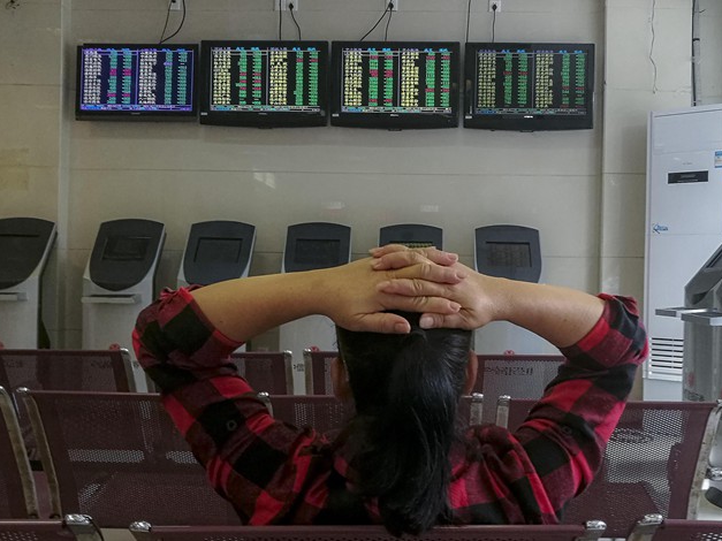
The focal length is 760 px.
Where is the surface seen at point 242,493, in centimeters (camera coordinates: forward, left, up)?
(89, 14, -26)

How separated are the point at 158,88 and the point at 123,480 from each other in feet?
13.1

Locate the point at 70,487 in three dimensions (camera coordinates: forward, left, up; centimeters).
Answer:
(160, 62, -46)

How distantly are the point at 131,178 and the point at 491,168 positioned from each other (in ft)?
8.28

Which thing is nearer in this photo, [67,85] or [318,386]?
[318,386]

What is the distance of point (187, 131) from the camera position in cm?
530

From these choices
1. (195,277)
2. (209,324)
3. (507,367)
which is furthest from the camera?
(195,277)

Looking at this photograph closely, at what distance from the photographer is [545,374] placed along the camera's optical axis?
236 centimetres

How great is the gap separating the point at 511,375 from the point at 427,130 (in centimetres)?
319

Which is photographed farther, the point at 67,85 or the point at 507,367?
the point at 67,85

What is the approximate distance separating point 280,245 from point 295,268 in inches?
20.4

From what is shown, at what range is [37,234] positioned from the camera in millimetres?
4968

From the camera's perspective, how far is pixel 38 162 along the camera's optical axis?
5174 mm

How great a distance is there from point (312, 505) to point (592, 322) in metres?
0.39

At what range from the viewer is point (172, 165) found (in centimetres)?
532

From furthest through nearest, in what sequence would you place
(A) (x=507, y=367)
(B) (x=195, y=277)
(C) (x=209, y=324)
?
(B) (x=195, y=277) → (A) (x=507, y=367) → (C) (x=209, y=324)

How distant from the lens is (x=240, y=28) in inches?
209

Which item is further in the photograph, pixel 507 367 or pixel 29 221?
pixel 29 221

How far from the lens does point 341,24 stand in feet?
17.4

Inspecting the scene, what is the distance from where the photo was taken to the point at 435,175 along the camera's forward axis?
5.29 meters

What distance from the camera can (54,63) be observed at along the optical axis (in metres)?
5.14

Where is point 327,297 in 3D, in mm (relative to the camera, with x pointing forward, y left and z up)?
(853, 38, -30)

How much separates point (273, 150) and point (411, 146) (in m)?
0.97
